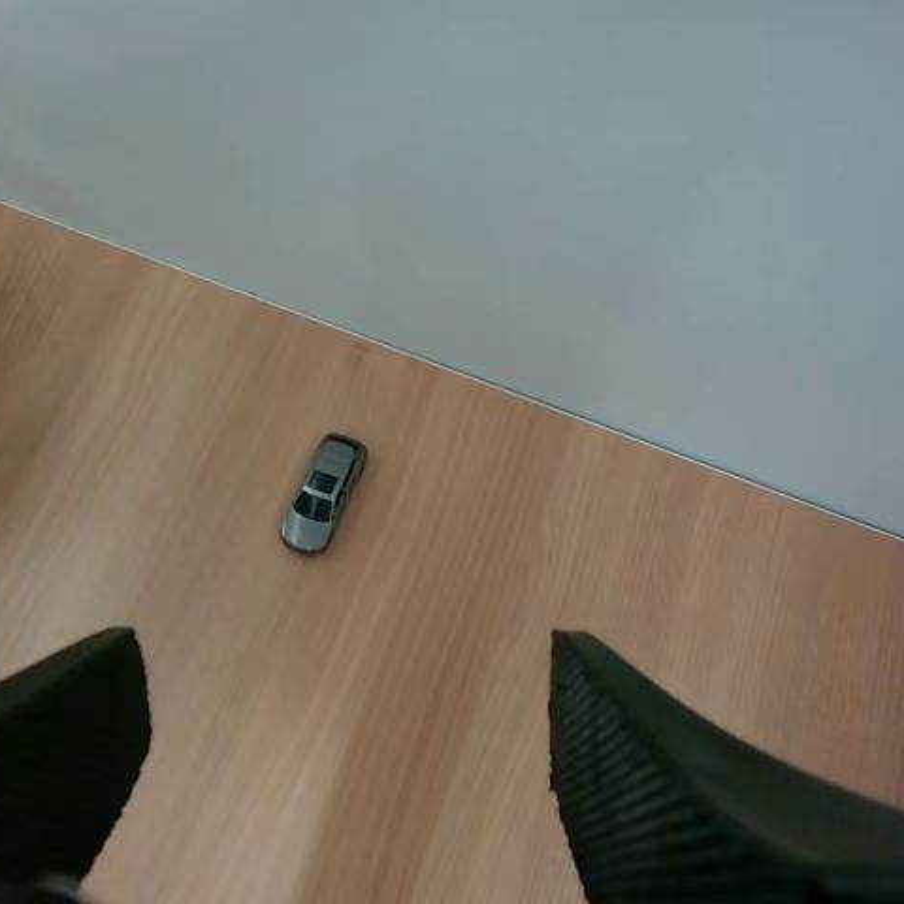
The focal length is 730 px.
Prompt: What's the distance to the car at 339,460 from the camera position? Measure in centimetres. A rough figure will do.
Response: about 38 cm

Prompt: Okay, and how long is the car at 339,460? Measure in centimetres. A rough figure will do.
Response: about 6 cm

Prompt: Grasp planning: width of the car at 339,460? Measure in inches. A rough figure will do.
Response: about 1 in

